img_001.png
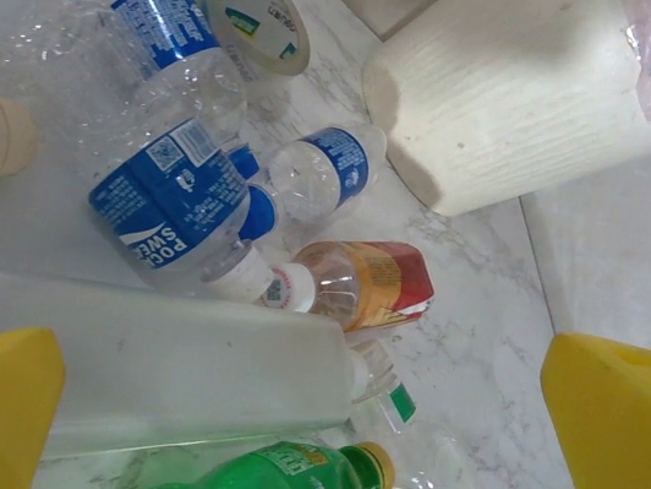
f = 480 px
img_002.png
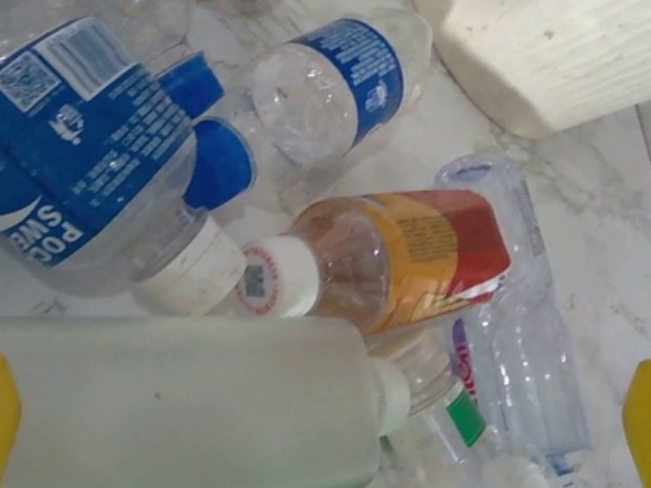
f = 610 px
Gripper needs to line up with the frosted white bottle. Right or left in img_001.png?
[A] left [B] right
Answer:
A
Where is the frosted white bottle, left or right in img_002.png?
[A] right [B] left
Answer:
B
